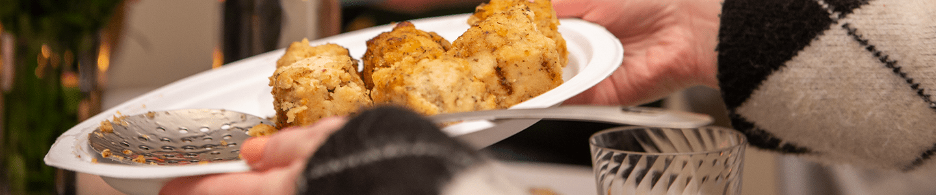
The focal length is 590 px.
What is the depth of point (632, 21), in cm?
48.9
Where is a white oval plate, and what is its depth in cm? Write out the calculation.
Position in the image: (255, 93)
Edges: (50, 150), (621, 52)
Size in the image = sqrt((621 - 50)^2 + (150 - 52)^2) = 579 px
Real size ≈ 36.4 cm
Depth = focal length * real size / size in the image = 590 * 36.4 / 579 = 37.1 cm
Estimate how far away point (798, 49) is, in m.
0.389
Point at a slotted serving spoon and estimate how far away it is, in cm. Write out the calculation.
Position in the image: (233, 129)
Edges: (88, 139), (706, 116)
Size in the image = sqrt((706 - 88)^2 + (139 - 116)^2) = 618 px
Real size ≈ 32.0 cm
Depth = focal length * real size / size in the image = 590 * 32.0 / 618 = 30.6 cm
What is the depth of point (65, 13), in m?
0.491
